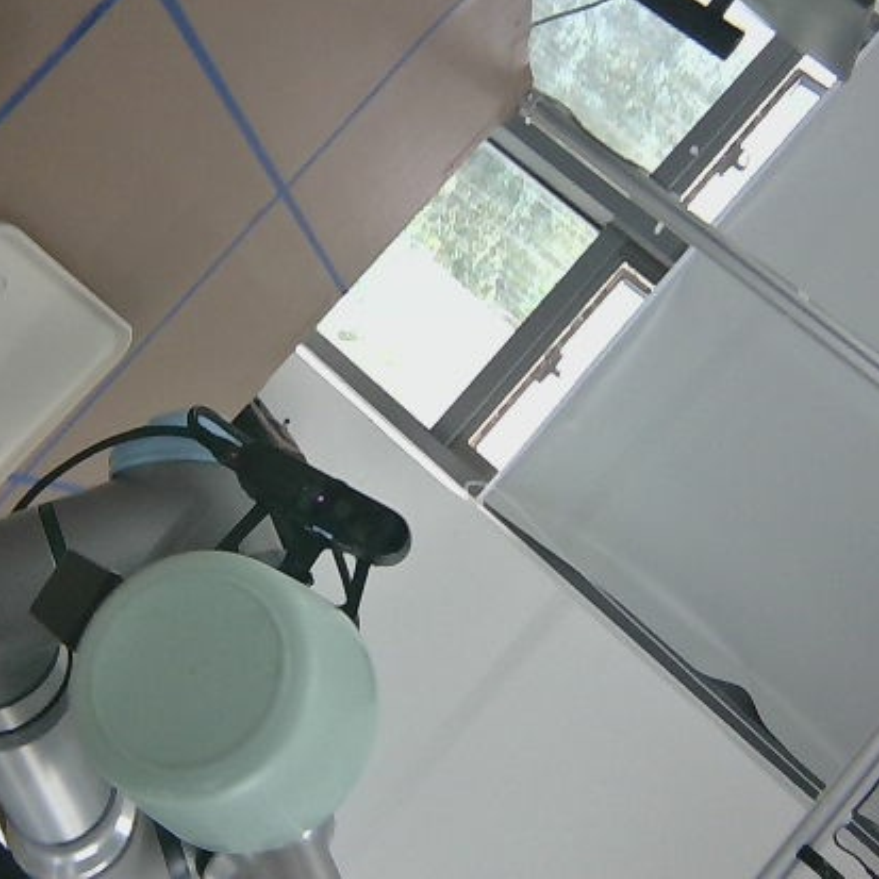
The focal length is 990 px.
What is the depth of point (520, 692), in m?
2.45
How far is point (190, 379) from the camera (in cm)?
118.3
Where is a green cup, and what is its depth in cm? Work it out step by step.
Pixel: (222, 699)
Edges: (103, 606), (350, 791)
Size in the image = √((350 - 103)² + (791 - 606)²) = 309 px
Physical size ≈ 13.0 cm
Depth = focal length × physical size / size in the image = 990 × 13.0 / 309 = 41.7 cm
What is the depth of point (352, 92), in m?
1.01
